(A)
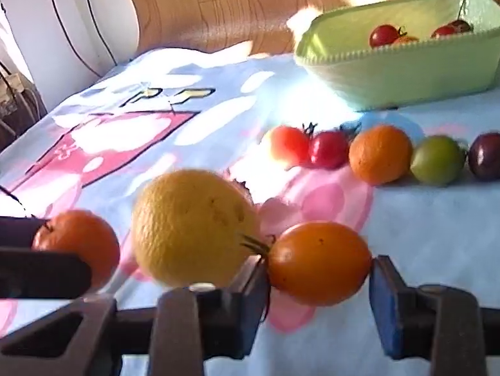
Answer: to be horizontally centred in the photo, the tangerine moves left.
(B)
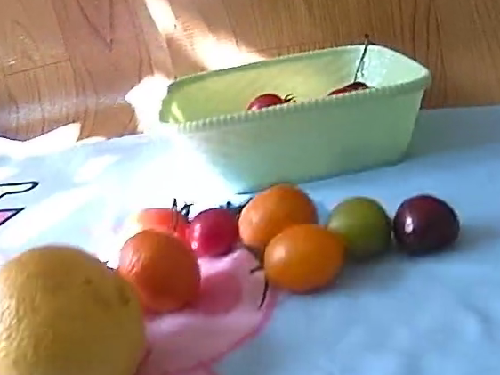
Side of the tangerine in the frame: left.
